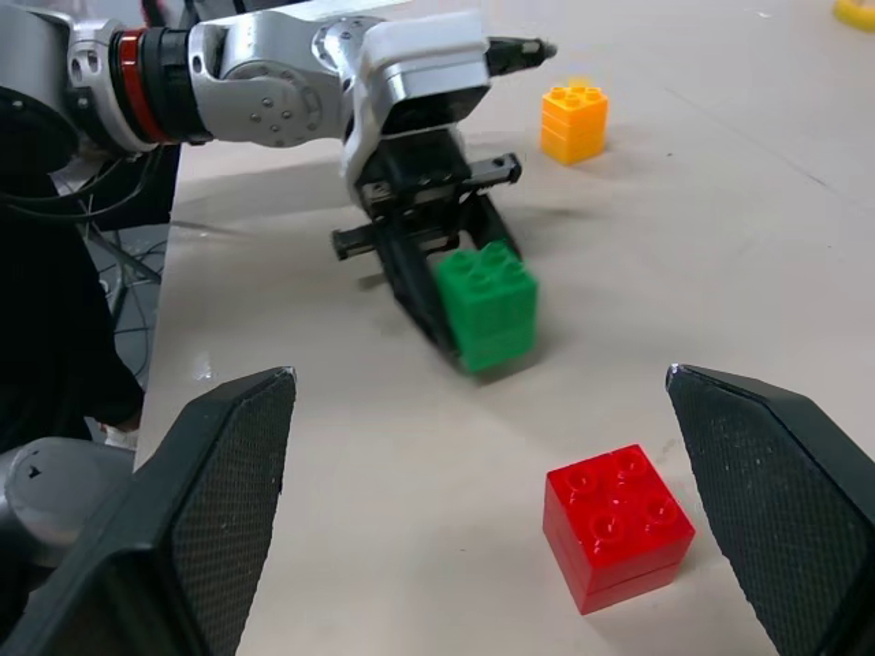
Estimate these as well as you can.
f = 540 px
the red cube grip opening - 43 mm.
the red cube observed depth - 155 mm.
